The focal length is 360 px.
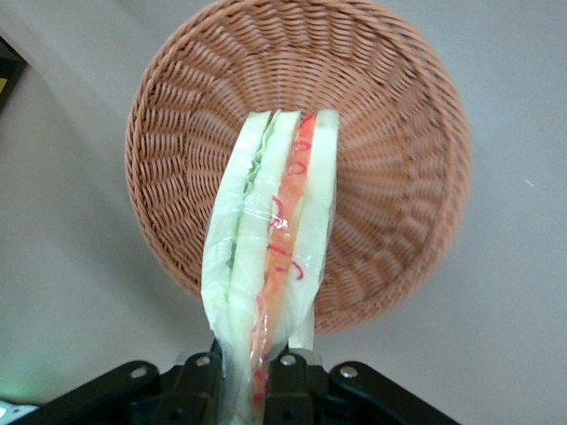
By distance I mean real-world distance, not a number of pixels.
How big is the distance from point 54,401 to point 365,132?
0.931ft

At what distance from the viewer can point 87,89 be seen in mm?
378

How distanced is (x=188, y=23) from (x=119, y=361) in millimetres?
404

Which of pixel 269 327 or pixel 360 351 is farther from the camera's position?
pixel 360 351

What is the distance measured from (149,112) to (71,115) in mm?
133

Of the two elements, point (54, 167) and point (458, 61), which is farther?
point (54, 167)

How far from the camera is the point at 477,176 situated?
1.049ft

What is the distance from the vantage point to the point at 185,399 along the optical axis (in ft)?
0.297

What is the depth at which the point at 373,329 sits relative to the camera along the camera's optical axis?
0.375 metres

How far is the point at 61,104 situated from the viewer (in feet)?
1.275

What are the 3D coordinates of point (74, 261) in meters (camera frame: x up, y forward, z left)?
(-0.060, 0.435, 0.254)

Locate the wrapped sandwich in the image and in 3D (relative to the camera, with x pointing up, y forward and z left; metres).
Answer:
[273, 248], at (-0.015, 0.145, 0.004)

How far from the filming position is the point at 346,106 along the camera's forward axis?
315 mm

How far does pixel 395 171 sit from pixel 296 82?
11.8cm

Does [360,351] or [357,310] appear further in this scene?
[360,351]

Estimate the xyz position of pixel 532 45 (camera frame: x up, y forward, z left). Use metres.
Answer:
(0.134, 0.289, -0.199)

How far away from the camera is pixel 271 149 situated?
0.175 meters

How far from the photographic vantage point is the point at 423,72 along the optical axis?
0.258m
